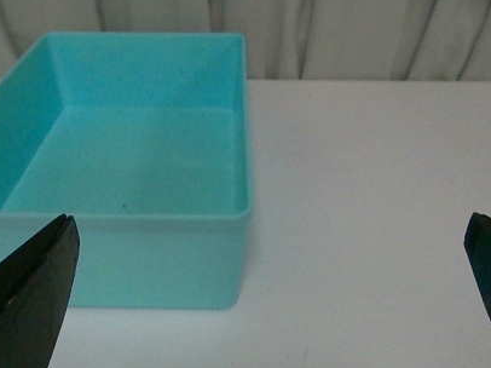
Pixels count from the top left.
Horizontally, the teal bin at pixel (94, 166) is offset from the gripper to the left.
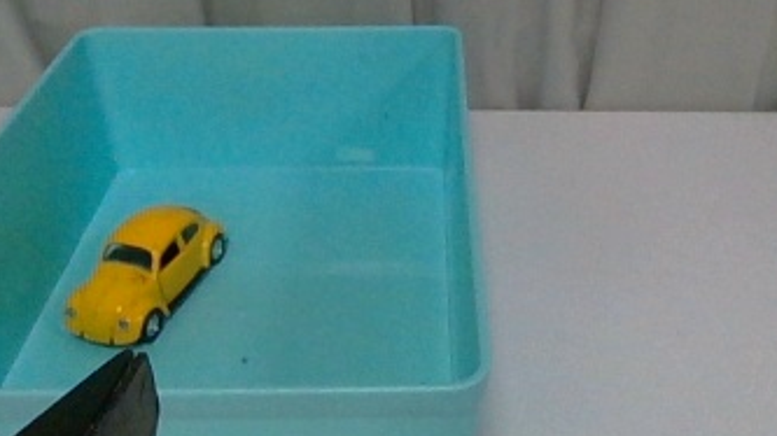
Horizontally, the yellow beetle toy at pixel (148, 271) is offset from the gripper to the left.
